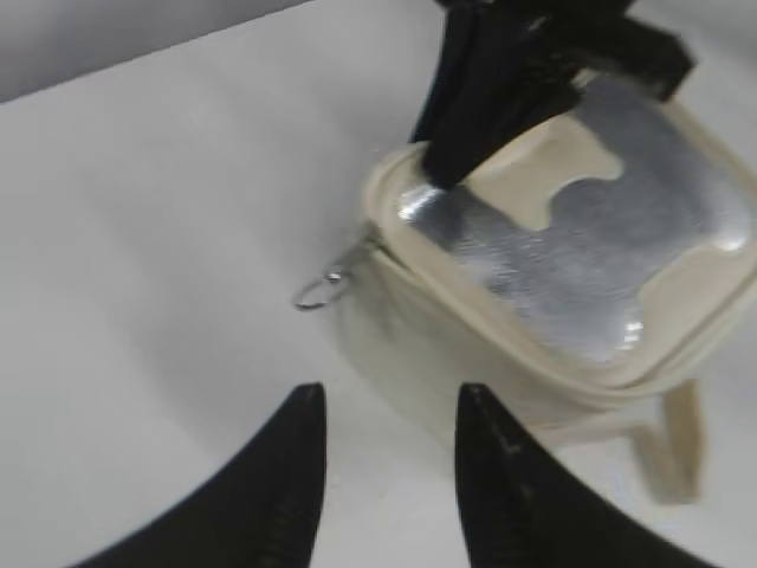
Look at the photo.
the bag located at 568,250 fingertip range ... 17 centimeters
